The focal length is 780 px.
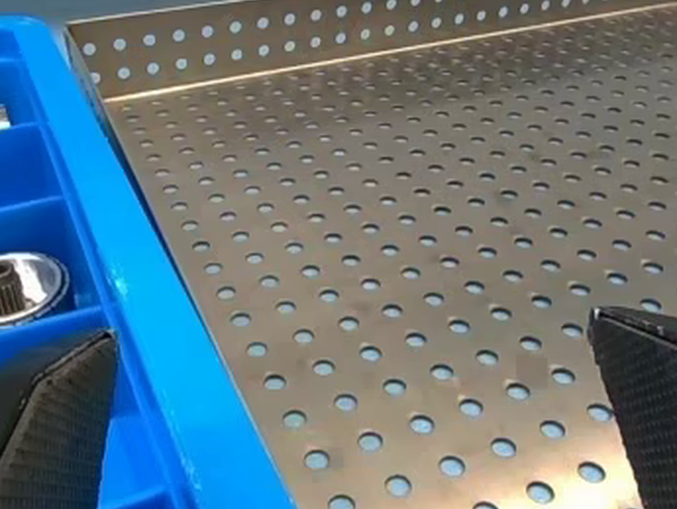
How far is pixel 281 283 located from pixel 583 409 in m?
0.096

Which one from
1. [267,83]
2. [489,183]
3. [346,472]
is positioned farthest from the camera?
[267,83]

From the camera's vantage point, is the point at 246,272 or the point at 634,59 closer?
the point at 246,272

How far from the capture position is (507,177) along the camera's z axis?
0.307 meters

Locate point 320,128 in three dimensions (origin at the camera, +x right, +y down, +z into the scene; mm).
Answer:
(-8, -54, 335)

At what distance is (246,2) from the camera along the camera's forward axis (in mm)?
383

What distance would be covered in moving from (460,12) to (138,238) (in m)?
0.320

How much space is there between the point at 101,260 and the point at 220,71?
0.241 meters

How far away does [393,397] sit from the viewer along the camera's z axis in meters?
0.212

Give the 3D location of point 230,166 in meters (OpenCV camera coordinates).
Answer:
(-0.043, -0.035, 0.306)

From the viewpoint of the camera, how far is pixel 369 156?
319 millimetres

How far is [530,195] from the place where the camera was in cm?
29.8

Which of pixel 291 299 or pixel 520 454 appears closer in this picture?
pixel 520 454

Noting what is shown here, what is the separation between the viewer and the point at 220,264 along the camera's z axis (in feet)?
0.838

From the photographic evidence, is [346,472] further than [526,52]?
No

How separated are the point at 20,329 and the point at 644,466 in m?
0.128

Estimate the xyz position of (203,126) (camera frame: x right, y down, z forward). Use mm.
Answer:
(-59, -56, 334)

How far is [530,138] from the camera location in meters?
0.336

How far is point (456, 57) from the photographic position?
0.403 metres

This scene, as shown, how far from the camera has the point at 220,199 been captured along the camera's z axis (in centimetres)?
28.9

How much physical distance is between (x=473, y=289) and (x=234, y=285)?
0.077 meters

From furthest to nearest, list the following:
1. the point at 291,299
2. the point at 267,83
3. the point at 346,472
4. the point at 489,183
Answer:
the point at 267,83, the point at 489,183, the point at 291,299, the point at 346,472

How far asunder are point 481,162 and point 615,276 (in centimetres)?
7.8
